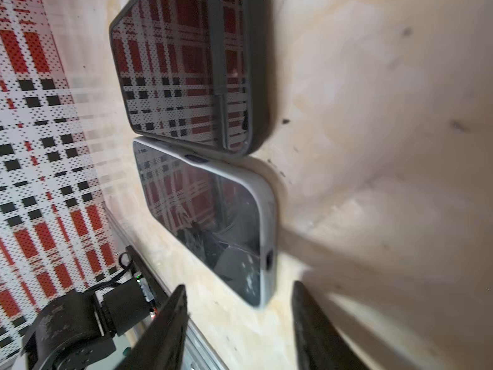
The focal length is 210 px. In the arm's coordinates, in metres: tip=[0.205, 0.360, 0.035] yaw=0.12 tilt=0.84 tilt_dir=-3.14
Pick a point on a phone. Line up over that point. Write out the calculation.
Phone: at (199, 215)
Where the gripper would land: (258, 278)
Gap right in the image ≈ -0.048 m
Gap up in the image ≈ 0.014 m
Image right, in the arm's axes = (cos(yaw), sin(yaw)) = (cos(0.12), sin(0.12)) = (0.993, 0.120)
Image up, in the arm's axes = (-sin(yaw), cos(yaw)) = (-0.120, 0.993)
Move = gap right × image right + gap up × image up = -0.048 × (0.993, 0.120) + 0.014 × (-0.120, 0.993) = (-0.049, 0.008) m
Goal = tip + move = (0.205, 0.360) + (-0.049, 0.008) = (0.156, 0.368) m
Length of the move = √((-0.049)² + 0.008²) = 0.050 m
Lined up to begin with (within 0.02 m)? 0.050 ≥ 0.02, so no
